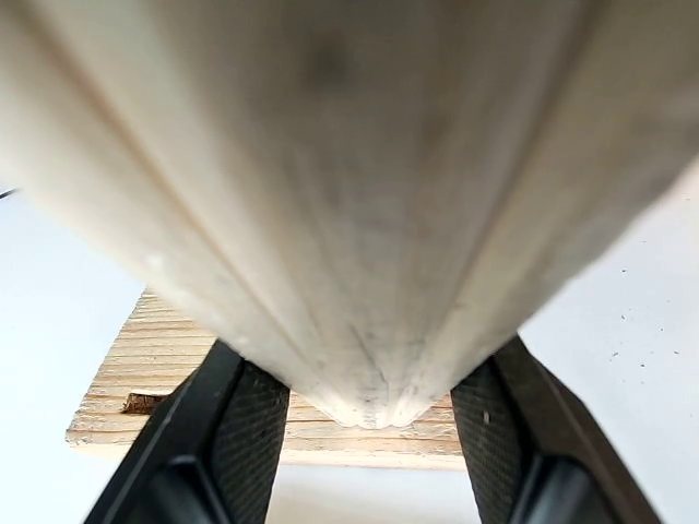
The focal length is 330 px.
The surface at (296, 355) and the board near (164, 370) sit about 12.4 centimetres from each other.
The real-world distance between the surface at (49, 178) and the surface at (521, 193) is approximately 5.9 centimetres.
When the board near (164, 370) and the surface at (296, 355) are compared by camera distance, the farther is the board near (164, 370).
